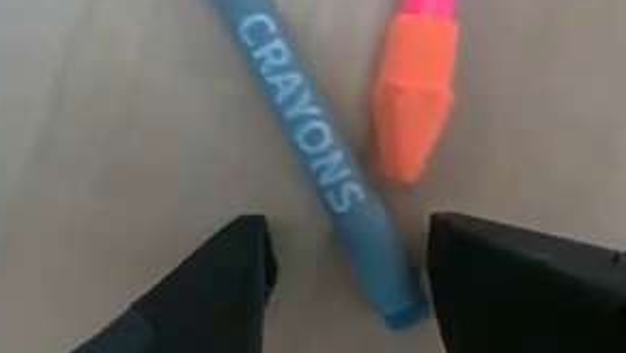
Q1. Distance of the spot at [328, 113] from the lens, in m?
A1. about 0.10 metres

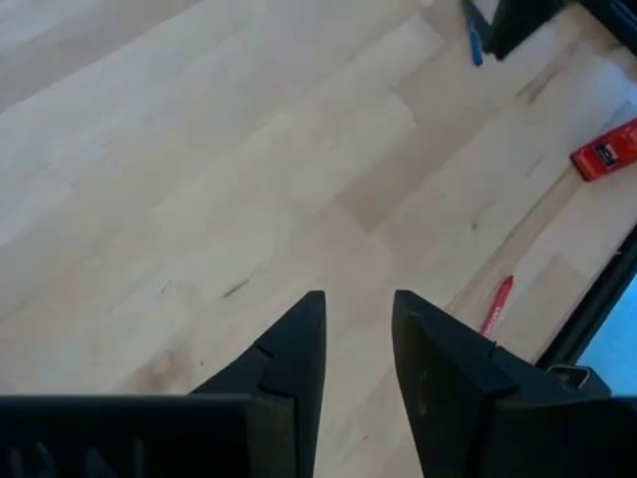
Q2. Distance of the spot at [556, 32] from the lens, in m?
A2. about 0.52 metres

